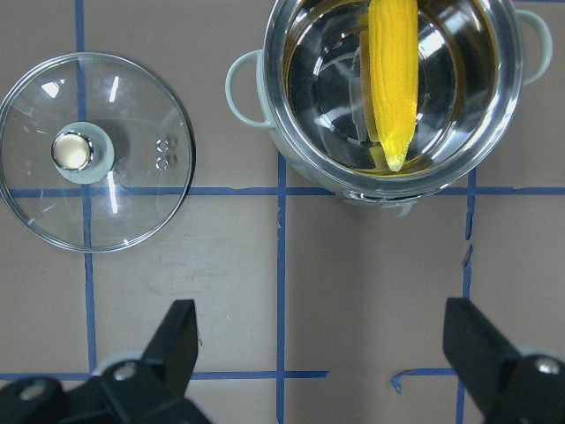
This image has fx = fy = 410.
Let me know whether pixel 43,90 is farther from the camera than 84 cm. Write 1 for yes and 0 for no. 0
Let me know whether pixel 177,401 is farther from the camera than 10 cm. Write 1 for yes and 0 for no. 0
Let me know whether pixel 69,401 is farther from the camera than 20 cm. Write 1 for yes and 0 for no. 0
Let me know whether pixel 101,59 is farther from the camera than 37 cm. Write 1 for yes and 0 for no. 1
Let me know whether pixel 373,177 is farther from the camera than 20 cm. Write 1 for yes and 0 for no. 1
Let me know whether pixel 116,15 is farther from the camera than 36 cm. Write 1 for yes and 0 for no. 1
